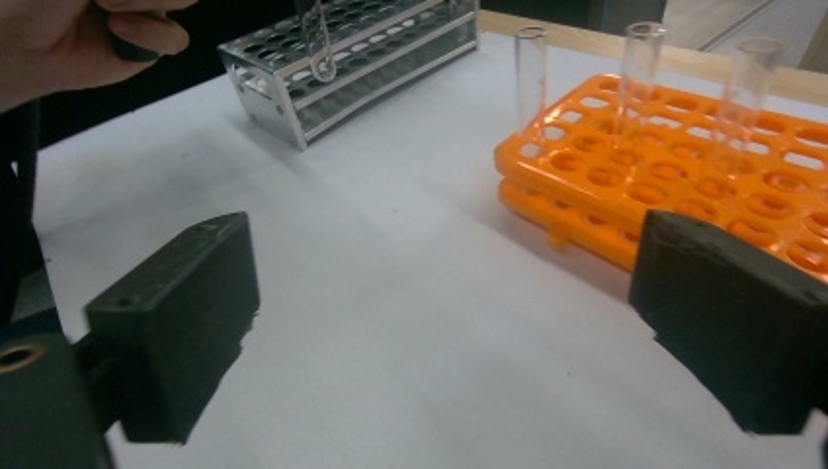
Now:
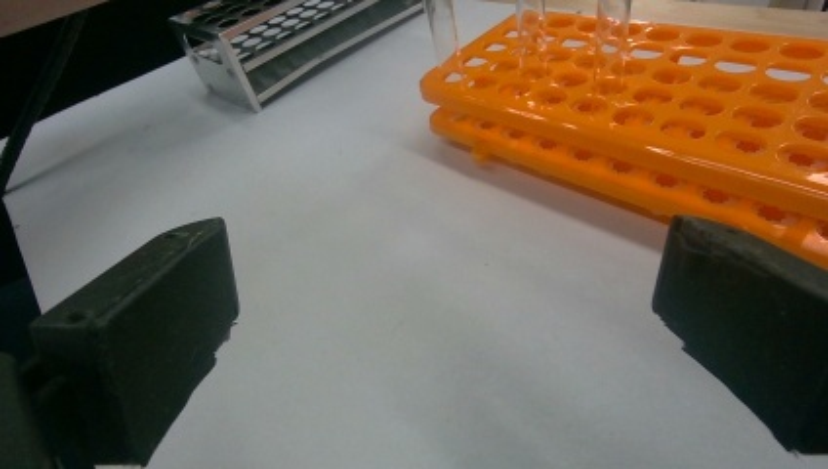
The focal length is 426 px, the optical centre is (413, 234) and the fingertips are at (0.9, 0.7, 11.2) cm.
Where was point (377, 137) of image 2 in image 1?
[436, 197]
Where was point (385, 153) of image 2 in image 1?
[446, 217]
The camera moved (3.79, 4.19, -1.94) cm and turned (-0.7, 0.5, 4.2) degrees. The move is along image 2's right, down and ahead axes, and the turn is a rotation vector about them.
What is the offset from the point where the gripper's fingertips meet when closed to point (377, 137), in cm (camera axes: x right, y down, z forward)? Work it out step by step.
Match in image 1: (436, 197)
Lens distortion: small
With the camera's turn undone = (436, 197) rotated by (0.7, -0.5, -4.2) degrees = (429, 190)
Shift in y = 190 - 137 = 53 px
Pixels from centre = 190 - 234 = -44 px
Depth = (focal length * move down - pixels from centre * move ahead) / shift = (426 * 4.19 - (-44) * (-1.94)) / 53 = (1784.94 - 85.36) / 53 = 1699.58 / 53 = 32.1 cm
Right of the camera = (x - centre x) * depth / focal length = (377 - 413) * 32.1 / 426 = -2.7 cm
Down from the camera = (y - centre y) * depth / focal length = (137 - 234) * 32.1 / 426 = -7.3 cm
Offset = (right, down, depth) - fingertips = (-2.7, -7.3, 32.1) - (0.9, 0.7, 11.2) = (-3.6, -8.0, 20.9) cm
Between the fingers? no
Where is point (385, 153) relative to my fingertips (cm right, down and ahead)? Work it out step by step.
Match in image 1: (446, 217)
Lens distortion: small
With the camera's turn undone = (446, 217) rotated by (0.7, -0.5, -4.2) degrees = (441, 210)
Shift in y = 210 - 153 = 57 px
Pixels from centre = 210 - 234 = -24 px
Depth = (focal length * move down - pixels from centre * move ahead) / shift = (426 * 4.19 - (-24) * (-1.94)) / 57 = (1784.94 - 46.56) / 57 = 1738.38 / 57 = 30.5 cm
Right of the camera = (x - centre x) * depth / focal length = (385 - 413) * 30.5 / 426 = -2.0 cm
Down from the camera = (y - centre y) * depth / focal length = (153 - 234) * 30.5 / 426 = -5.8 cm
Offset = (right, down, depth) - fingertips = (-2.0, -5.8, 30.5) - (0.9, 0.7, 11.2) = (-2.9, -6.5, 19.3) cm
Between the fingers? no
